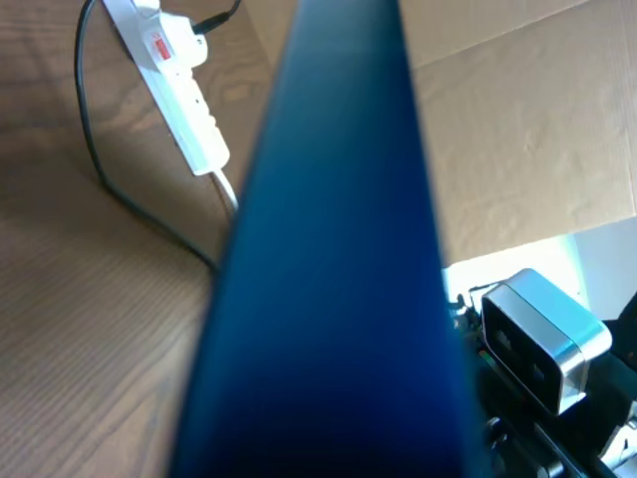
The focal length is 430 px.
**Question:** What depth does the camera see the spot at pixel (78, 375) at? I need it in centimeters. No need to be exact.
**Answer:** 28 cm

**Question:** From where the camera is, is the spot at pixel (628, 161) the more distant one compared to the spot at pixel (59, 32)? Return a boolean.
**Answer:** True

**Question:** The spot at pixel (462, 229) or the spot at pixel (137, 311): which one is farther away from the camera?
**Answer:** The spot at pixel (462, 229)

